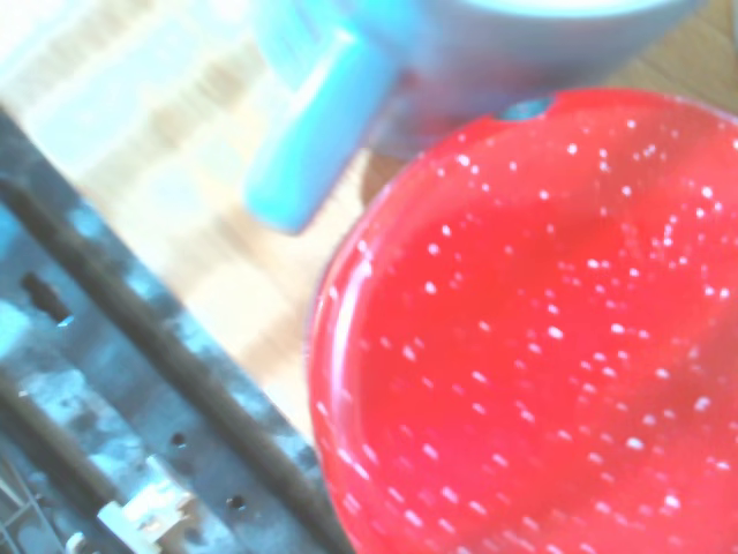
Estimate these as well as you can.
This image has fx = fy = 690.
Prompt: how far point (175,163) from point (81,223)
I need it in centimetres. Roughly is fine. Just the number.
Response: 10

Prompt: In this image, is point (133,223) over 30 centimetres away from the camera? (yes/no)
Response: no

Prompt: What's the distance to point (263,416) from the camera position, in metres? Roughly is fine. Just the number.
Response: 0.25

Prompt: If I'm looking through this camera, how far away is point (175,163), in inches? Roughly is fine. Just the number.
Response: 6

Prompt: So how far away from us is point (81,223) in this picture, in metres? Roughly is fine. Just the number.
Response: 0.24

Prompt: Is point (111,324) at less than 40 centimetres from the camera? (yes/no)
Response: yes

